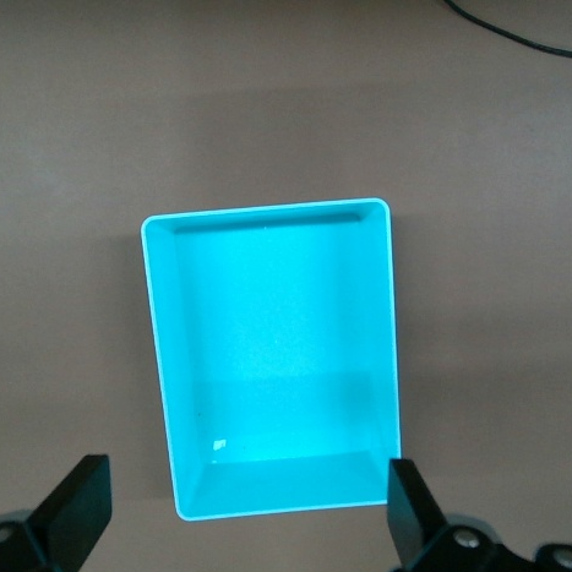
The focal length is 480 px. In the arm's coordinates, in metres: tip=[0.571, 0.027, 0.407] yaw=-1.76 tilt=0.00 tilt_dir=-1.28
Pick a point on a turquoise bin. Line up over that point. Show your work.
Turquoise bin: at (272, 297)
Where the gripper would land: (271, 307)
Offset right in the picture ≈ 0.002 m
Offset up in the picture ≈ 0.012 m
Picture right, in the arm's axes = (cos(yaw), sin(yaw)) = (cos(-1.76), sin(-1.76)) = (-0.188, -0.982)
Picture up, in the arm's axes = (-sin(yaw), cos(yaw)) = (0.982, -0.188)
Move = offset right · picture right + offset up · picture up = 0.002 · (-0.188, -0.982) + 0.012 · (0.982, -0.188) = (0.011, -0.004) m
Goal = tip + move = (0.571, 0.027) + (0.011, -0.004) = (0.582, 0.023) m
Length of the move = √(0.011² + (-0.004)²) = 0.012 m
Already lined up (within 0.02 m)? 0.012 < 0.02, so yes
